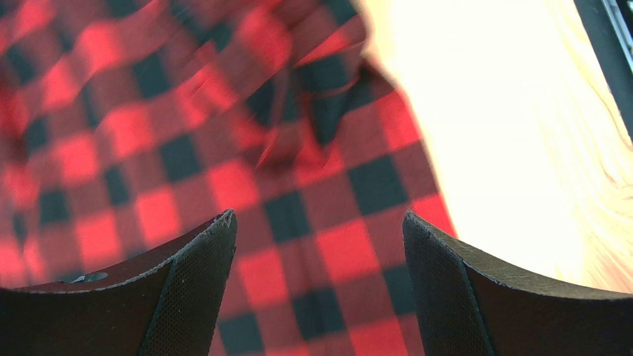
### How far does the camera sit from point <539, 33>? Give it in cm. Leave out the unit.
21.4

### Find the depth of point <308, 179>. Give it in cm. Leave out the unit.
25.9

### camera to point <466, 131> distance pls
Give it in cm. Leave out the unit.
22.7

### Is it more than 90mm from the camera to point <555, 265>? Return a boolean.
true

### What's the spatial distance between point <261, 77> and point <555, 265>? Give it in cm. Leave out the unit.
25.7

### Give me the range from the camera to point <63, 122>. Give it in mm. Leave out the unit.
322

